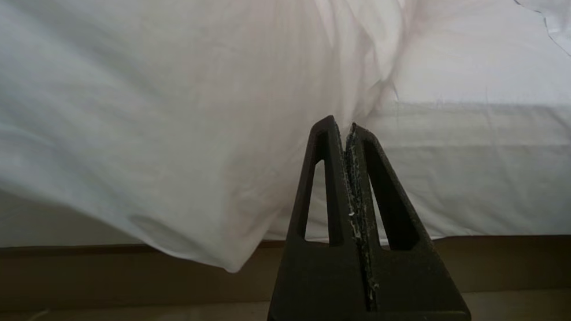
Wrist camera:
- farther from camera (pixel (381,116) vs pixel (255,275)): Pixel (255,275).
- far object pixel (547,150) vs pixel (510,291): Pixel (510,291).
- pixel (551,276) depth (from camera): 779 mm.
- viewer distance to pixel (164,304): 912 mm.
- distance from camera to pixel (173,300): 898 mm.
